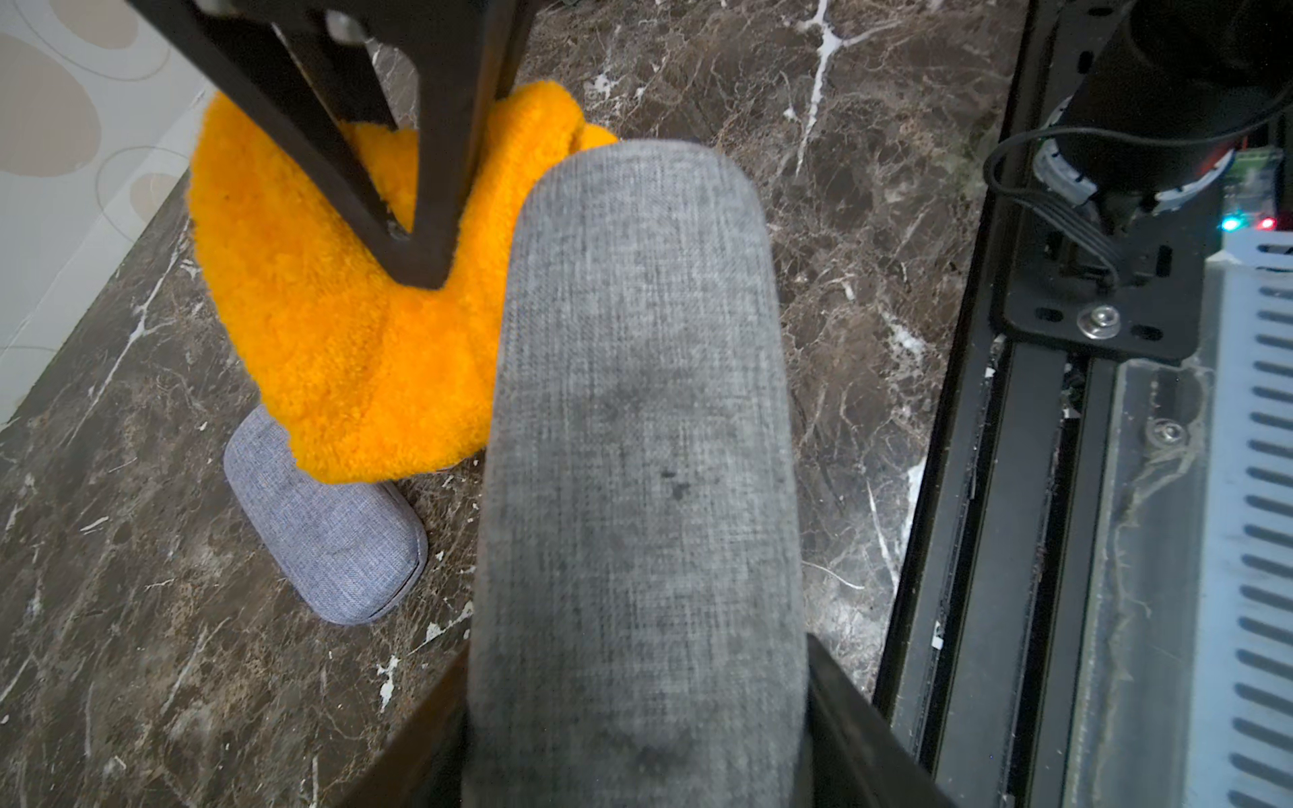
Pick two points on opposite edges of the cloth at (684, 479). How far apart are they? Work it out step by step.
True size ~ 5.6 cm
Edge pixels: (486, 469), (794, 486)
Apparent size = sqrt((794 - 486)**2 + (486 - 469)**2) = 308 px
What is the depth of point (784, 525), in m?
0.08
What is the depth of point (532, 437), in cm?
8.1
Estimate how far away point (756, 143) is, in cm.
29.2
